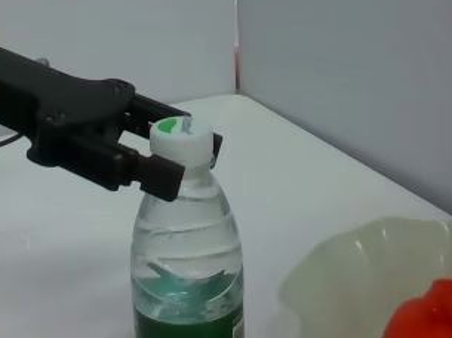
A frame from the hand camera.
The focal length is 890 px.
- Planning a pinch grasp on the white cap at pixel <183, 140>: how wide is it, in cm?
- 3.1 centimeters.
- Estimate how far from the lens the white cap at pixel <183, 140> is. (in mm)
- 439 millimeters.
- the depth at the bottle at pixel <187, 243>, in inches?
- 17.6 inches.
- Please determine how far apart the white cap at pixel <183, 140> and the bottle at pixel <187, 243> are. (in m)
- 0.053 meters.
